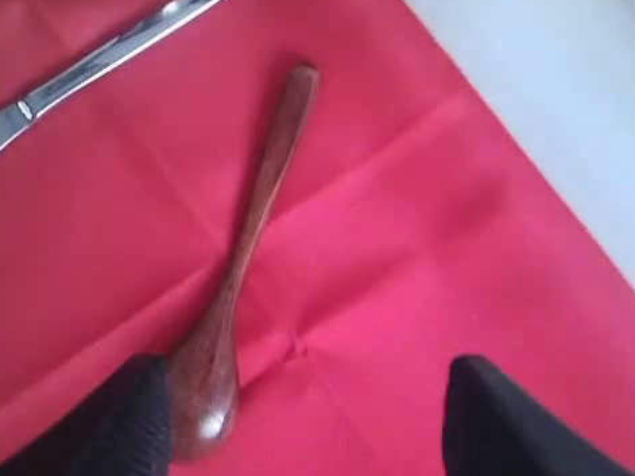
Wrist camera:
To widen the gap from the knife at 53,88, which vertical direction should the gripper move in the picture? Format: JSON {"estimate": "down"}
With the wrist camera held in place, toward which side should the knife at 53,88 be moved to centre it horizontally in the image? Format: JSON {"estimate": "right"}
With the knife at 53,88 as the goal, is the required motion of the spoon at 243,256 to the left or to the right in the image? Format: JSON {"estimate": "left"}
